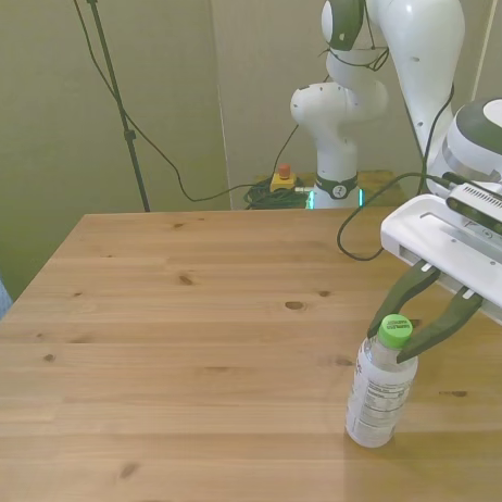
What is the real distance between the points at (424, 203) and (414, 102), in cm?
23.5
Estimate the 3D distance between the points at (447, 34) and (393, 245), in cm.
32.5
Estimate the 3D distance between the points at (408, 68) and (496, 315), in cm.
39.3
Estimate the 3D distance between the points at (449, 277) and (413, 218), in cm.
7.7
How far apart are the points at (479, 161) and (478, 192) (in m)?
0.046
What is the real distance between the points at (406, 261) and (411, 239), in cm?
3.1
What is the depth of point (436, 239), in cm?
45.6
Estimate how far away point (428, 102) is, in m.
0.640
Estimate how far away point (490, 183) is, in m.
0.492
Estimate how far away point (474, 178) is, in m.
0.507
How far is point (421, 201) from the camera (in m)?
0.490
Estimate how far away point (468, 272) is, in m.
0.420
